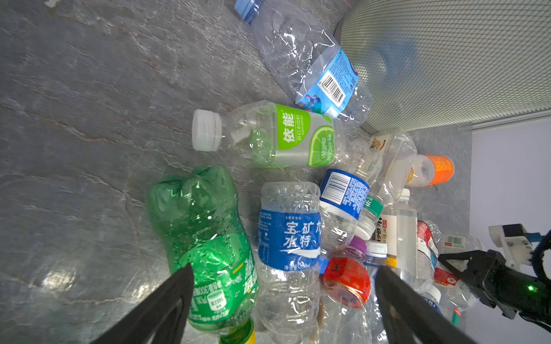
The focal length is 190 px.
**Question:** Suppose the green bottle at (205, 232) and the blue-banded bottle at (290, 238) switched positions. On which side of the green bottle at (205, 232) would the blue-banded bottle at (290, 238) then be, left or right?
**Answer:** left

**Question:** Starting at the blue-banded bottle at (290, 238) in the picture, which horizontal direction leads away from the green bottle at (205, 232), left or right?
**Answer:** right

